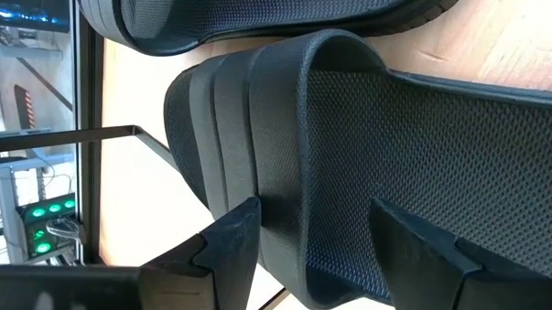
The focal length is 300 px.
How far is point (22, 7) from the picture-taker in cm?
202.4

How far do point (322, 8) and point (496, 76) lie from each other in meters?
0.070

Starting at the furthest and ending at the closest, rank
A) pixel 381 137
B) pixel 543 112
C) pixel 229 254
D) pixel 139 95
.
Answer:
1. pixel 139 95
2. pixel 381 137
3. pixel 543 112
4. pixel 229 254

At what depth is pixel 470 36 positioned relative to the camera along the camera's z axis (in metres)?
0.106

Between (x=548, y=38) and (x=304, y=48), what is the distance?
0.079m

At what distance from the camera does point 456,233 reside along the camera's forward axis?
11.7 cm

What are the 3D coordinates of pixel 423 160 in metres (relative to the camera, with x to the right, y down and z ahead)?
(0.060, 0.002, 0.118)

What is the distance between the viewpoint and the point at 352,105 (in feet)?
0.424

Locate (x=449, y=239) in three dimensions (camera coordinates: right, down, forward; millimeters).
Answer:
(42, 21, 71)

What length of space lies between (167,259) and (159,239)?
0.778 ft

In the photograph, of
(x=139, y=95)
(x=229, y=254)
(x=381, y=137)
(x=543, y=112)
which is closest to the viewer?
(x=229, y=254)

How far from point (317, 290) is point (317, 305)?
12 mm

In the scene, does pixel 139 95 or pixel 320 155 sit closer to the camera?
pixel 320 155

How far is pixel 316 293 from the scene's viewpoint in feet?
0.407

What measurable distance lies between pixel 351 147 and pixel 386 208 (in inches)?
1.88

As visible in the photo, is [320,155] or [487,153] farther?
[320,155]

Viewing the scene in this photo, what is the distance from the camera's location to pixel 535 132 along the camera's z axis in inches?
3.82

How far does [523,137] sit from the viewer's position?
9.9 cm

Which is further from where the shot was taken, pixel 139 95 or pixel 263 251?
pixel 139 95

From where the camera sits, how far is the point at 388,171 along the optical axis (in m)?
0.127

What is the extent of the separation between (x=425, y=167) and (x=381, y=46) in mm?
54

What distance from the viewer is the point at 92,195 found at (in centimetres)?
33.8

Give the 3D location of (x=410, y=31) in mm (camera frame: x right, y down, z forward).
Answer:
(54, -49, 117)
